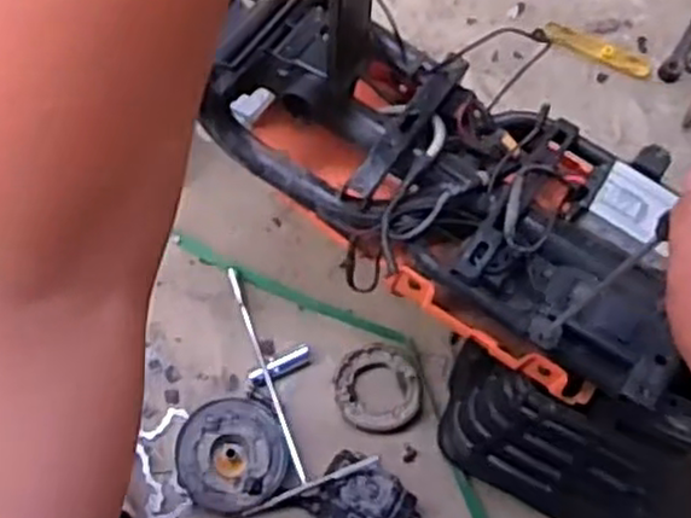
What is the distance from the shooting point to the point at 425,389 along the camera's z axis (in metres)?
1.07

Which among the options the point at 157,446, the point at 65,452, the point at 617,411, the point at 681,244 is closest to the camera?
the point at 65,452

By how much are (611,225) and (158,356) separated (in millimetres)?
543

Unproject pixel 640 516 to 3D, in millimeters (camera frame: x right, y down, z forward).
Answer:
(294, 260, 884)

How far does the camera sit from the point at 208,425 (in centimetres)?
98.4

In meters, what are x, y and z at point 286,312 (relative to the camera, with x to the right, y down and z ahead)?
(-0.077, 0.069, 1.085)

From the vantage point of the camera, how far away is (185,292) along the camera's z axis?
1.08m

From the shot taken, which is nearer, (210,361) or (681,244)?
(681,244)

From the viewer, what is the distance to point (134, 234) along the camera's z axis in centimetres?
20.3

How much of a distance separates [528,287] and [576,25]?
2.060 feet

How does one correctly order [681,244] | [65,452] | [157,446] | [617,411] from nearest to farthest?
1. [65,452]
2. [681,244]
3. [617,411]
4. [157,446]

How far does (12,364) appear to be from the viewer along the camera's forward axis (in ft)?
0.57

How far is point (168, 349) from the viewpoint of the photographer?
3.428 ft

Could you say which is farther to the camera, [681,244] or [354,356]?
[354,356]

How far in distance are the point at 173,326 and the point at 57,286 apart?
0.89 meters

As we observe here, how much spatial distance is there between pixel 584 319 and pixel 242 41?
0.42 meters

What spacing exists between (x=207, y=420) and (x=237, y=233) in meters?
0.27

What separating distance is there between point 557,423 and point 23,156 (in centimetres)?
74.8

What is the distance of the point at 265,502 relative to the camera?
0.97 meters

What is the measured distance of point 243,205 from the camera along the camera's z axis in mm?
1125

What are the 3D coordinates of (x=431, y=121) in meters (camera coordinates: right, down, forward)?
(0.081, -0.133, 0.853)

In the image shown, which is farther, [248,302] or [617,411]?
[248,302]

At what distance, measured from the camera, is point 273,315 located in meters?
1.08
